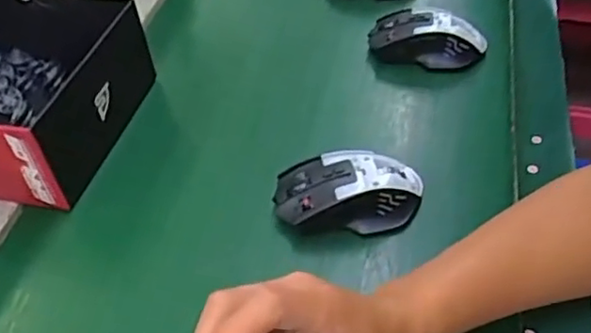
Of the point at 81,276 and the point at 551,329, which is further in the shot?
the point at 81,276

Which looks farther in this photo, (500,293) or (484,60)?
(484,60)

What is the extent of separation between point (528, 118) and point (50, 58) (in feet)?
1.528

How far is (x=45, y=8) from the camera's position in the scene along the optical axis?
2.043ft

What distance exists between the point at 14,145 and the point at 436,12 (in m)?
0.408

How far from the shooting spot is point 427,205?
588mm

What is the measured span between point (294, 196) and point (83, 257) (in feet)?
0.572

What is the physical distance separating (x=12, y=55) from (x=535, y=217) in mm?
523

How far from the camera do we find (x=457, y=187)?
0.586 m

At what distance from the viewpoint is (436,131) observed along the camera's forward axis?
59.6cm

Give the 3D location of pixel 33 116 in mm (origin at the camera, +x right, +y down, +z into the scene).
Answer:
(-243, -47, 600)

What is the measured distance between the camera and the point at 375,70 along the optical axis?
2.120 ft

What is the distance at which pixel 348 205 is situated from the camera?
47.6 centimetres

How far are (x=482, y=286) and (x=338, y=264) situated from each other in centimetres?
13.0

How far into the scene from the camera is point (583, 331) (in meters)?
0.418

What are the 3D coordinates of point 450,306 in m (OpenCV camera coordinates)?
(0.095, 0.086, 0.385)

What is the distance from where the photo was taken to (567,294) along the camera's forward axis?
42.0 cm

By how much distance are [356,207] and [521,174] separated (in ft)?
0.518

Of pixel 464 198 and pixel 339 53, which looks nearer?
pixel 464 198

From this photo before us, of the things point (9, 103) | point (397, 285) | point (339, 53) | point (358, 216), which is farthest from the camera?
point (339, 53)

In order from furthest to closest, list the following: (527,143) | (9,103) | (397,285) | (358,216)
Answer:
1. (9,103)
2. (527,143)
3. (358,216)
4. (397,285)

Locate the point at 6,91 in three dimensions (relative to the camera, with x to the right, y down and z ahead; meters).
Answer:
(-0.279, -0.072, 0.624)

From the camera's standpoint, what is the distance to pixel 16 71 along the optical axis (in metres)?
0.644
